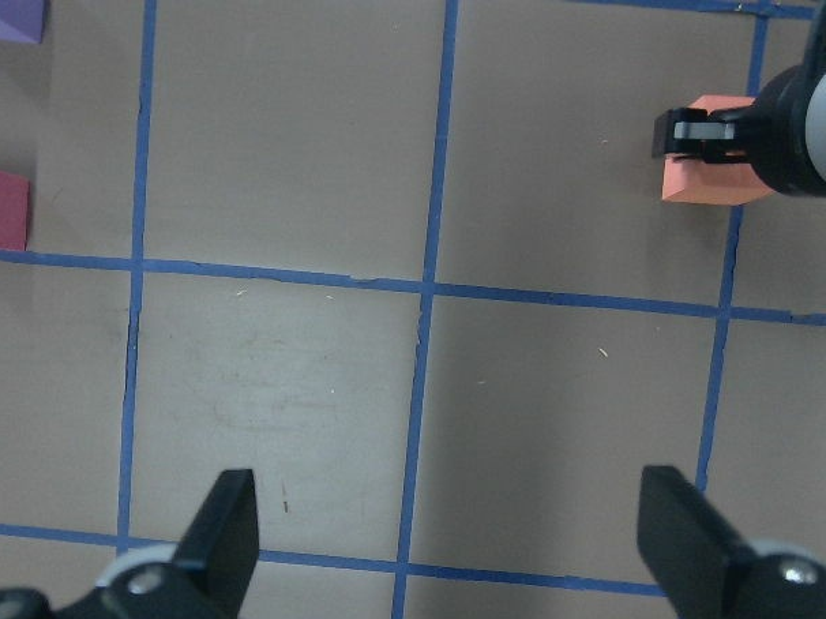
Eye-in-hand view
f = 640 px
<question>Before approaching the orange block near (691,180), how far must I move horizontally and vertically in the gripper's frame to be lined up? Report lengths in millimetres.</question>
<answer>Right: 185 mm, up: 78 mm</answer>
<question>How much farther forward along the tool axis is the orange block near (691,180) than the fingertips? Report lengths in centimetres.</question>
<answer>31.3 cm</answer>
